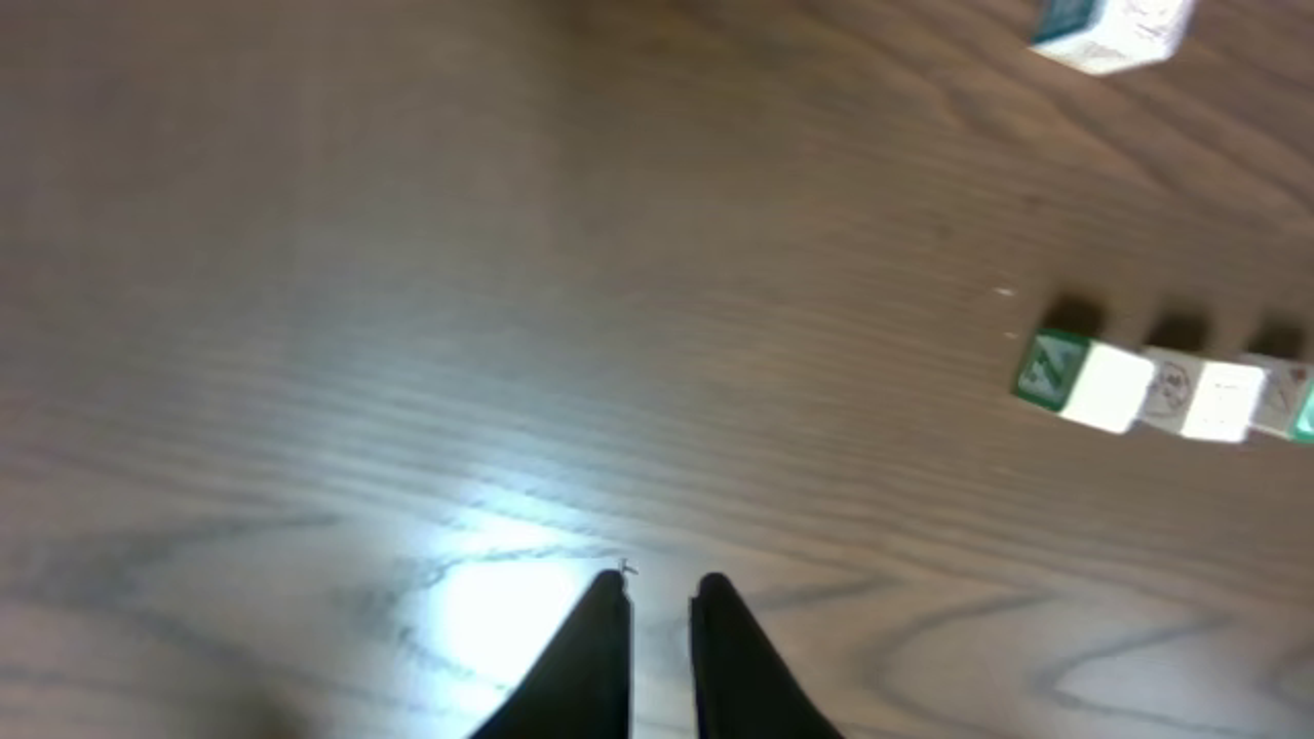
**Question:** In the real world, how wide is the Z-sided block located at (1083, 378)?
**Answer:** Somewhere near 3.0 cm.

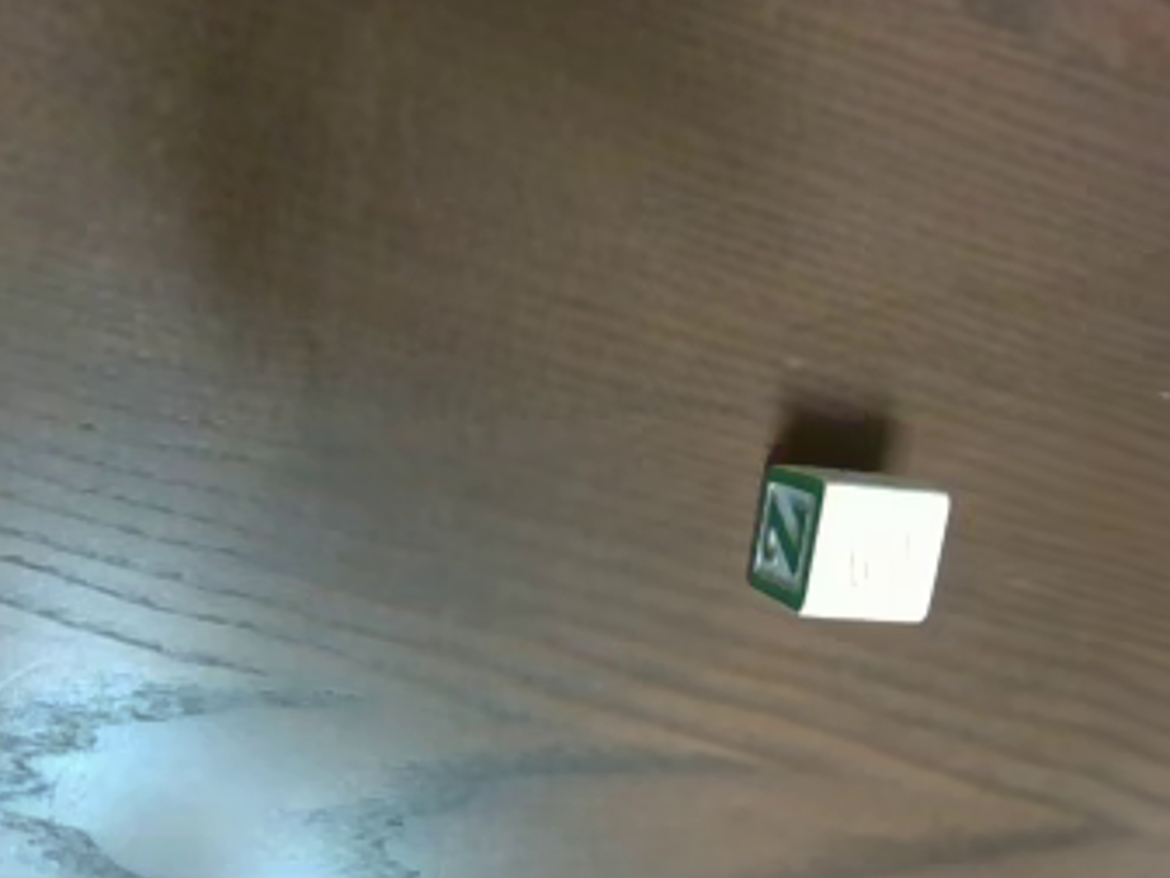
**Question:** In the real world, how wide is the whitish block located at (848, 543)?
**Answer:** Somewhere near 3.9 cm.

